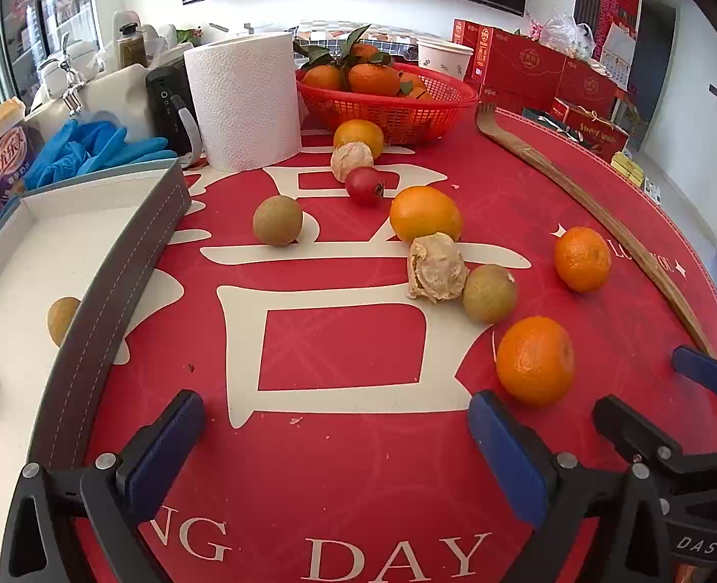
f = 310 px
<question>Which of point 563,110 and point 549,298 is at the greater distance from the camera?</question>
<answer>point 563,110</answer>
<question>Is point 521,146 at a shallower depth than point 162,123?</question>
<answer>no</answer>
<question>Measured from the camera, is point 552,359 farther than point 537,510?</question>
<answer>yes</answer>
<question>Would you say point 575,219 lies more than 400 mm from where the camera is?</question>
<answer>no</answer>
